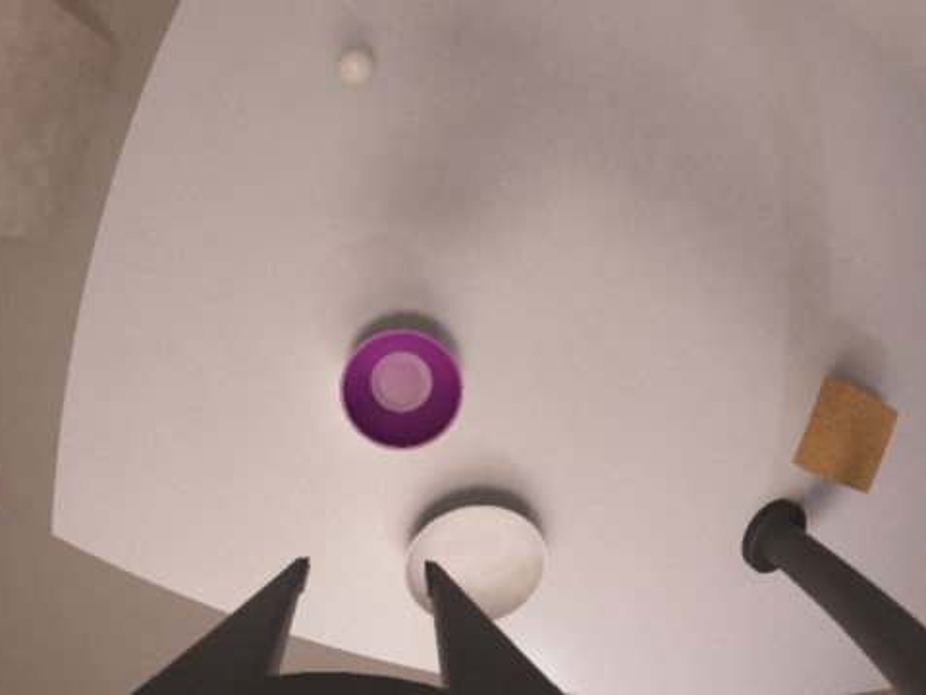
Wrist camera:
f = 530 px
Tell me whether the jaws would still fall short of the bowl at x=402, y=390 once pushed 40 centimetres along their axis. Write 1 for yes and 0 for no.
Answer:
0
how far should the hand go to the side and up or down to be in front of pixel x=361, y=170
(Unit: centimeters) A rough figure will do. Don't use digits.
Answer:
Two centimetres to the left, then eighteen centimetres up.
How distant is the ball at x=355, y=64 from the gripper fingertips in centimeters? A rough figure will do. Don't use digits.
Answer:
Thirty-eight centimetres.
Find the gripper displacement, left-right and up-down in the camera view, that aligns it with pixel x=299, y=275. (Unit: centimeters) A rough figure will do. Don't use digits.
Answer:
Seven centimetres to the left, then nine centimetres up.
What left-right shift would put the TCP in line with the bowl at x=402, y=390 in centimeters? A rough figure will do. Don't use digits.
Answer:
Two centimetres to the right.
